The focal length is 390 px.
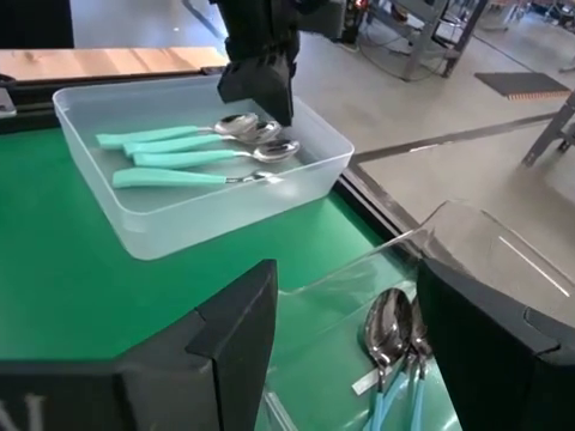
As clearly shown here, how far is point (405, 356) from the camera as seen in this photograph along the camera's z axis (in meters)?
0.318

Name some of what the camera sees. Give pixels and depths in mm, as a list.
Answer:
- mint spoons [198,156]: 445 mm

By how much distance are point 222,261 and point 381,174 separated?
5.765 feet

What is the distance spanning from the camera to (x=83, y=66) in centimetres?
54.5

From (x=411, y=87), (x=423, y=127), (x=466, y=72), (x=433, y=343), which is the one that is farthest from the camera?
(x=466, y=72)

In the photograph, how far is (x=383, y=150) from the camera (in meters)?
2.180

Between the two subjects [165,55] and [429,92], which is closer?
[165,55]

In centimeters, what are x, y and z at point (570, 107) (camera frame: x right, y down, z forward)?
(177.8, -68.1, 228.5)

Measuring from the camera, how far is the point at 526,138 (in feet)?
9.067

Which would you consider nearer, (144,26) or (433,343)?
(433,343)

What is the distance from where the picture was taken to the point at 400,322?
31.7 centimetres

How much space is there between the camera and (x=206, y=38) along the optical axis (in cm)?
267.2

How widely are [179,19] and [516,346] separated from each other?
3.170 metres

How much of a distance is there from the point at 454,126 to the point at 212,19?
1942mm

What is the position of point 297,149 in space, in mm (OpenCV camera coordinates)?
(14, -85, 499)

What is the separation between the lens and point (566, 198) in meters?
2.295

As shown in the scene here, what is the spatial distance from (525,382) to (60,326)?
1.027ft

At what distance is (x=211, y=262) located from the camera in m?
0.362
